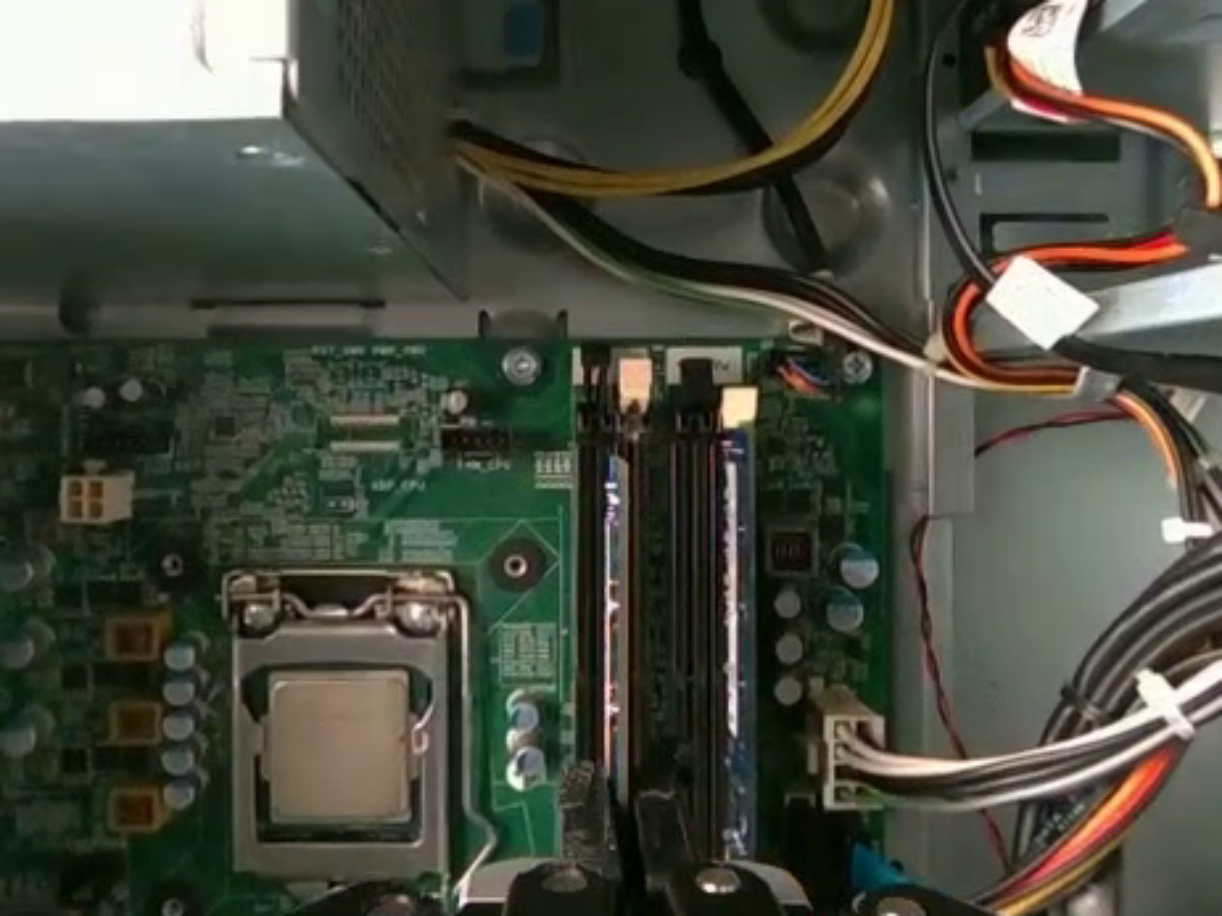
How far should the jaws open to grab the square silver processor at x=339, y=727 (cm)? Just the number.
3.0
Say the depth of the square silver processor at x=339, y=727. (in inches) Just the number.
8.7
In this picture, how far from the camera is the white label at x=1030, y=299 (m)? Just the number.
0.161
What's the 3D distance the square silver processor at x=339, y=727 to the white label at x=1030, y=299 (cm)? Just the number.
15.8
